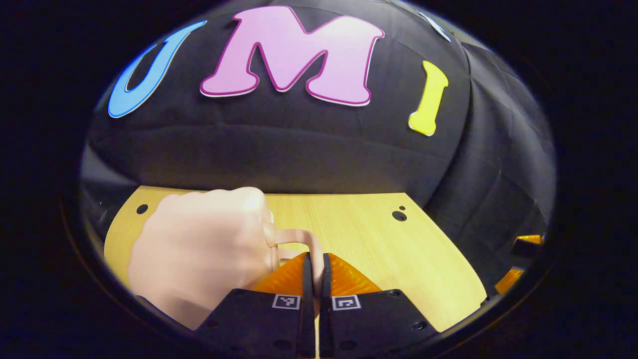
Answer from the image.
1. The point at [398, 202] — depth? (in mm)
576 millimeters.
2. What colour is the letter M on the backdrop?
The letter M is pink with a darker pink edge.
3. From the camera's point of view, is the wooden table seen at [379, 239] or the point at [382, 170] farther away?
The point at [382, 170].
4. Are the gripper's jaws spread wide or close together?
Close together
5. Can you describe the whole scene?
A gripper reaches over a light wooden surface, where there is a pale, lumpy object with a curved handle. Behind it, large colourful letters are fixed to a dark cloth backdrop. The view is wide and rounded, with black around the edges.
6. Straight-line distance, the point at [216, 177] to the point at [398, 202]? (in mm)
645 millimeters.
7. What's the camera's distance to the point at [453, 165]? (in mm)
598 millimeters.
